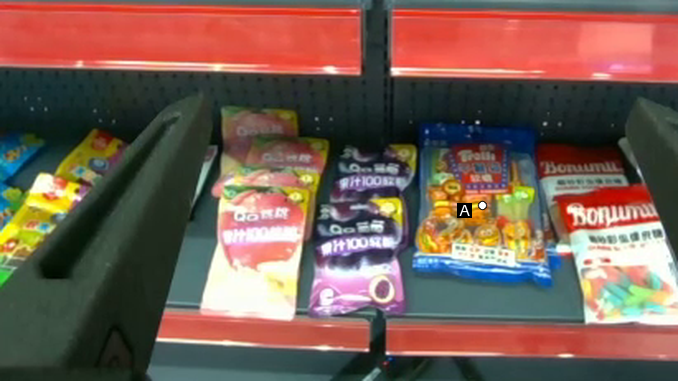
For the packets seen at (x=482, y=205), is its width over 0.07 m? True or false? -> true
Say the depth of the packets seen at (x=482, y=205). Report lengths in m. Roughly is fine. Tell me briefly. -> Around 0.67 m.
